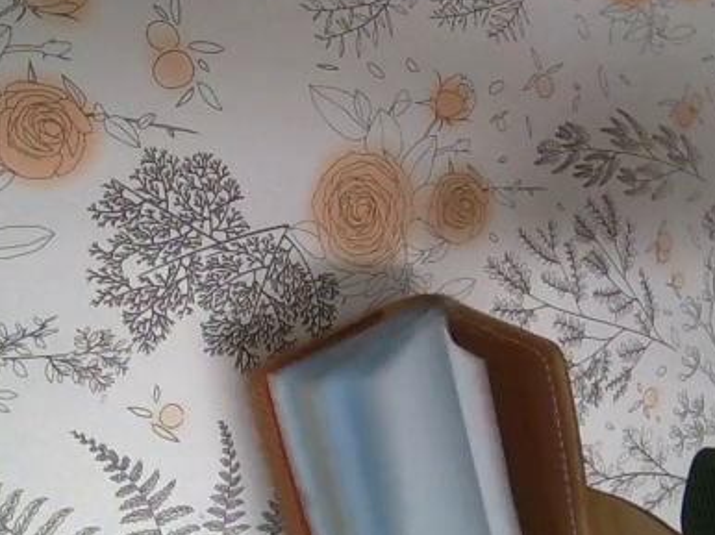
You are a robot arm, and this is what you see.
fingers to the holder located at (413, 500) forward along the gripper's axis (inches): 3.1
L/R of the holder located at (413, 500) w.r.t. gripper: right
